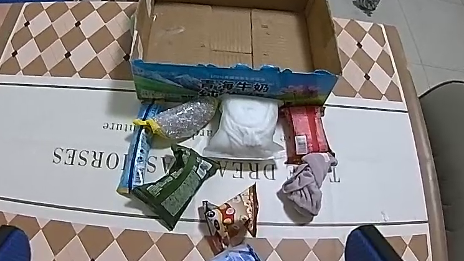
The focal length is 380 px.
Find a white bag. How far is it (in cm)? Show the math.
Pixel: (244, 131)
Endpoints: (241, 160), (249, 97)
Size in pixels = √((249 - 241)² + (160 - 97)²) = 64 px
Actual size ≈ 9.9 cm
Depth = focal length · actual size / size in pixels = 380 · 9.9 / 64 = 58.8 cm
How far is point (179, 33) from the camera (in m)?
0.717
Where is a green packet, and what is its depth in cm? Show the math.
Pixel: (174, 187)
Endpoints: (152, 210), (196, 152)
Size in pixels = √((196 - 152)² + (210 - 152)²) = 73 px
Actual size ≈ 10.8 cm
Depth = focal length · actual size / size in pixels = 380 · 10.8 / 73 = 56.2 cm
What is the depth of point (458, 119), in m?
0.572
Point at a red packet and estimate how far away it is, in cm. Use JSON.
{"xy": [303, 131], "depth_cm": 59.6}
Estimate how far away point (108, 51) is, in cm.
70.5
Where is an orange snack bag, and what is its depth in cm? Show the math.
Pixel: (230, 215)
Endpoints: (207, 227), (258, 209)
Size in pixels = √((258 - 207)² + (227 - 209)²) = 54 px
Actual size ≈ 7.5 cm
Depth = focal length · actual size / size in pixels = 380 · 7.5 / 54 = 52.8 cm
